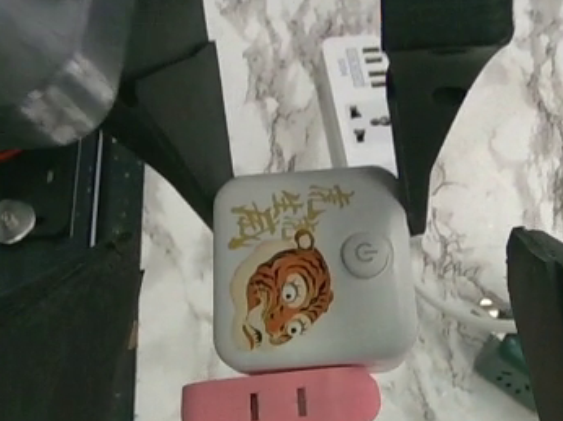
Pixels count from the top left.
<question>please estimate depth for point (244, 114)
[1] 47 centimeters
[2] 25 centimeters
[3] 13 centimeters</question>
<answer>1</answer>
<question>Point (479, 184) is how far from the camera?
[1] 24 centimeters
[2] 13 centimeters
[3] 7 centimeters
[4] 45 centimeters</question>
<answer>4</answer>
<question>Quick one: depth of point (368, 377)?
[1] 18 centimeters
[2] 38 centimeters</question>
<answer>1</answer>
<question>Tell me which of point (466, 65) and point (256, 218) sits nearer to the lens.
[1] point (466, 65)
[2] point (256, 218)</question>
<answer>1</answer>
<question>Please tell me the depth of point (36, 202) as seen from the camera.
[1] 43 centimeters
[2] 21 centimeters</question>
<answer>1</answer>
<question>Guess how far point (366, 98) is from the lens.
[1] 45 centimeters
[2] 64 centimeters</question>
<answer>1</answer>
